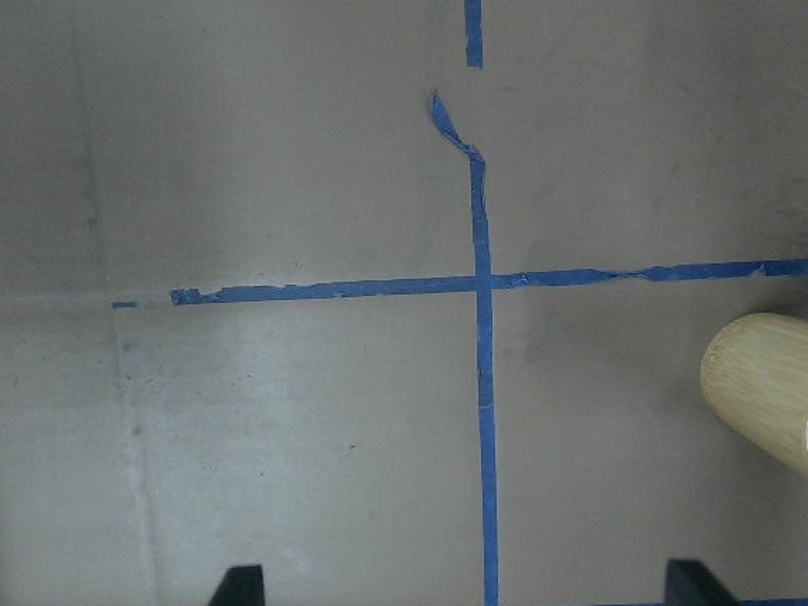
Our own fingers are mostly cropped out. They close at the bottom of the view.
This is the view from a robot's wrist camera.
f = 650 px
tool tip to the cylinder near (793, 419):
23.5 centimetres.
